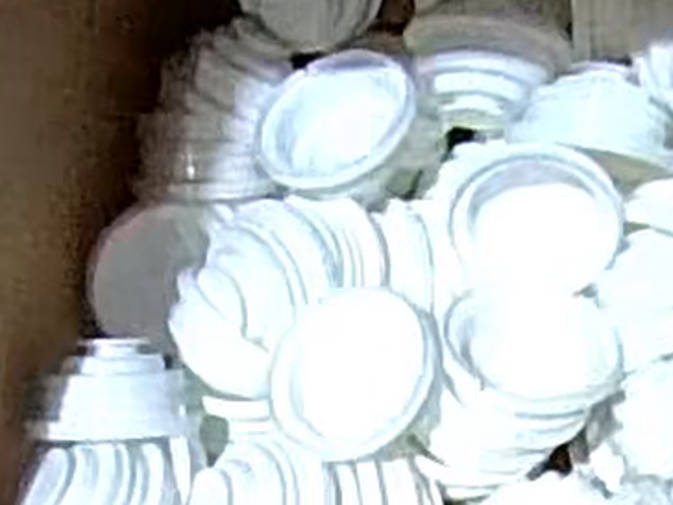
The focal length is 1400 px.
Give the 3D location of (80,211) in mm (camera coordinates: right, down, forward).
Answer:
(-129, -20, 708)

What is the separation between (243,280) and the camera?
663 millimetres

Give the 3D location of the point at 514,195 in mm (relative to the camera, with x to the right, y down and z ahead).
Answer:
(86, -27, 679)

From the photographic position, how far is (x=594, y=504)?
65.4 centimetres

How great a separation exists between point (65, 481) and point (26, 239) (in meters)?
0.111

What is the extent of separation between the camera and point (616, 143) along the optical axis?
66.9cm

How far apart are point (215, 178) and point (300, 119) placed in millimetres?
56

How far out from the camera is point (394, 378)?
0.646 m

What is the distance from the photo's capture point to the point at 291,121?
71.2 centimetres

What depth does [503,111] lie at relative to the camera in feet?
2.250

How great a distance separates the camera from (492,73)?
2.252 ft

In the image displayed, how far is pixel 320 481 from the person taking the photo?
63.0cm

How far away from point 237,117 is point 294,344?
0.139 m

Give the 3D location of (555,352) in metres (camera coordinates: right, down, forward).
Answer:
(0.105, 0.048, 0.674)

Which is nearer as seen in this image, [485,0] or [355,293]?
[355,293]

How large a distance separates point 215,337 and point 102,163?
0.402ft

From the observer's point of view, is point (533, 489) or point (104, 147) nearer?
point (533, 489)

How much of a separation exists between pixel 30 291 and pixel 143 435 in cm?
8.5

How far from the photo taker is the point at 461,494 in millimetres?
661

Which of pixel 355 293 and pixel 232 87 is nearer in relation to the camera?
pixel 355 293

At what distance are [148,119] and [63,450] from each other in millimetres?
201
